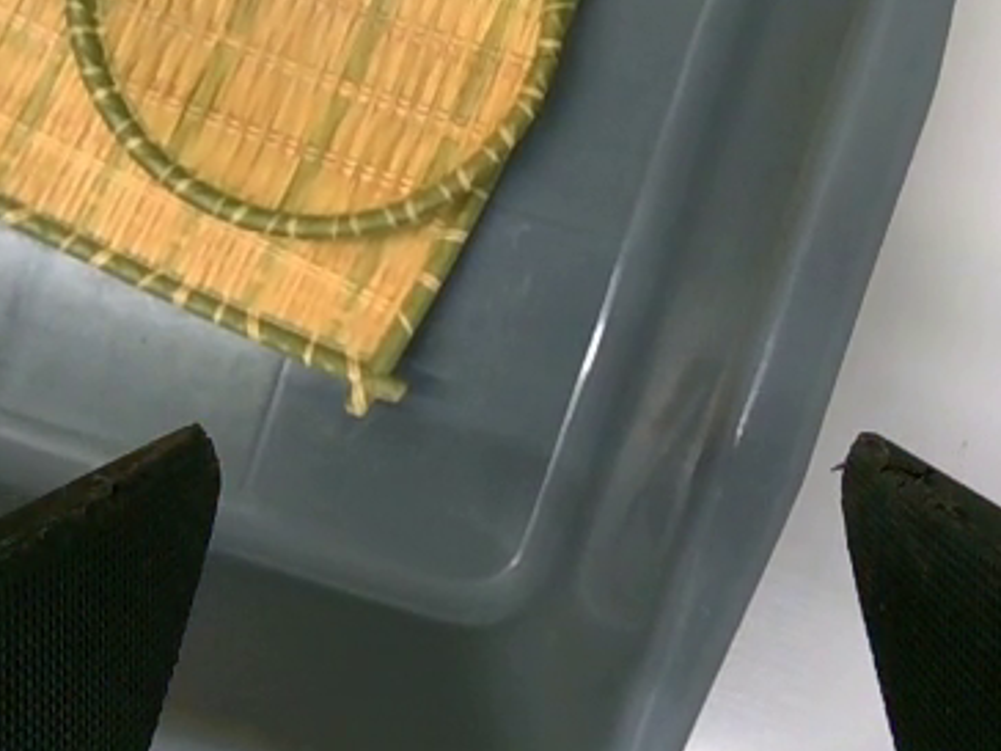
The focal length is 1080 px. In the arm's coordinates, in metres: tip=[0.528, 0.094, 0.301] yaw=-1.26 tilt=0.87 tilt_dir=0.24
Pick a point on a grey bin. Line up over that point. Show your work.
Grey bin: at (474, 595)
Spot straight below the gripper: (498, 358)
Gap right in the picture ≈ -0.010 m
Gap up in the picture ≈ -0.093 m
Picture right, in the arm's axes = (cos(yaw), sin(yaw)) = (cos(-1.26), sin(-1.26)) = (0.306, -0.952)
Picture up, in the arm's axes = (-sin(yaw), cos(yaw)) = (0.952, 0.306)
Move = gap right * picture right + gap up * picture up = -0.010 * (0.306, -0.952) + (-0.093) * (0.952, 0.306) = (-0.092, -0.019) m
New position = tip + move = (0.528, 0.094) + (-0.092, -0.019) = (0.436, 0.075) m
Distance to move = sqrt((-0.092)^2 + (-0.019)^2) = 0.094 m
Lined up already (within 0.02 m)? 0.094 >= 0.02, so no
